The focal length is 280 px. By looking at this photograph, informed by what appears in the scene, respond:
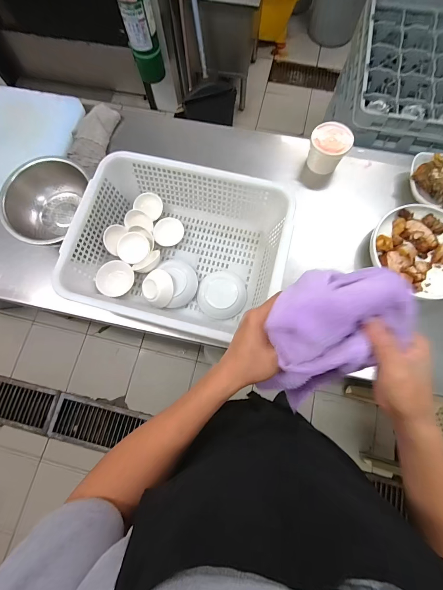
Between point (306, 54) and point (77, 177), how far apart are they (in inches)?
81.45

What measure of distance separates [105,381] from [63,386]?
8.23 inches

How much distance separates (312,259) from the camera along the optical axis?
2.262 ft

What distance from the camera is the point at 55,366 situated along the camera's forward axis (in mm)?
1456

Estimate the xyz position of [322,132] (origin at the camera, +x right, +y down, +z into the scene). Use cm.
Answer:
(23.9, -38.3, 66.4)

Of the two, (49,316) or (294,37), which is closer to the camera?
(49,316)

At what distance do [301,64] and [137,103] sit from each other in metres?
1.157

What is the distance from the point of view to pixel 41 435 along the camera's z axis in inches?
53.75

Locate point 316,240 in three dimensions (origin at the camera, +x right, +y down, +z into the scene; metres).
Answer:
(0.244, -0.140, 0.721)

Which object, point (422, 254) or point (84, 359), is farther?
point (84, 359)

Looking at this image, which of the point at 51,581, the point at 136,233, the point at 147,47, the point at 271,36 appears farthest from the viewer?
the point at 271,36

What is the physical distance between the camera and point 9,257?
0.716 metres

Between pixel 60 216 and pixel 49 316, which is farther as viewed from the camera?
pixel 49 316

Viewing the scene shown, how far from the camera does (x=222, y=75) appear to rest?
1.590 metres

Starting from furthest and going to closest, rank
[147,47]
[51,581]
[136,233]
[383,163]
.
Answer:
[147,47]
[383,163]
[136,233]
[51,581]

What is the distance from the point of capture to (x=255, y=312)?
346mm

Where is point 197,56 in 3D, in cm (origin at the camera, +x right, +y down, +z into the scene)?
(-13.0, -128.8, 152.2)

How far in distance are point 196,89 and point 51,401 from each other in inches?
72.76

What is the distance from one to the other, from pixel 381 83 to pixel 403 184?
14.45 inches

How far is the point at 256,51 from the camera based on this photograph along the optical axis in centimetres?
185.6

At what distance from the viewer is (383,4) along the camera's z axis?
0.836 meters

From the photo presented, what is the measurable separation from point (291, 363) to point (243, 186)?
43.3 centimetres

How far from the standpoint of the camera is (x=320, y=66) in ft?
6.328
